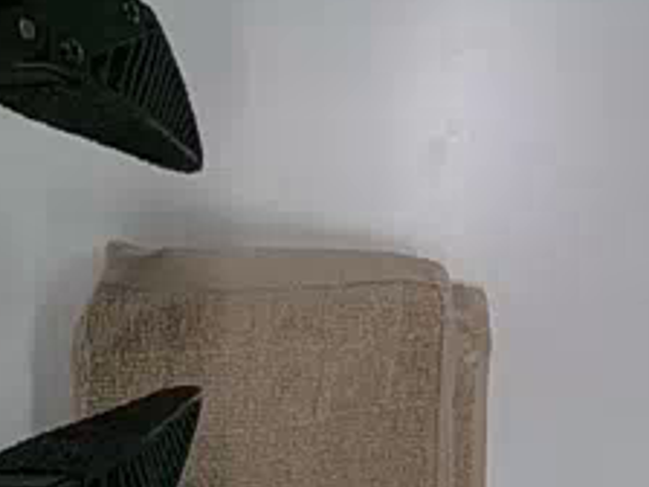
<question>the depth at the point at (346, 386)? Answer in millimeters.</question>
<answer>I'd say 264 mm.</answer>
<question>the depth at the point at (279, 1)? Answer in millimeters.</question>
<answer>I'd say 279 mm.</answer>
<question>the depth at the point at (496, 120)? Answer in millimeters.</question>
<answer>I'd say 324 mm.</answer>
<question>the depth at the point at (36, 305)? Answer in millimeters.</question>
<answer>I'd say 226 mm.</answer>
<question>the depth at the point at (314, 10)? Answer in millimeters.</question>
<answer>I'd say 286 mm.</answer>
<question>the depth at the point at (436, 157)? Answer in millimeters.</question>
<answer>I'd say 305 mm.</answer>
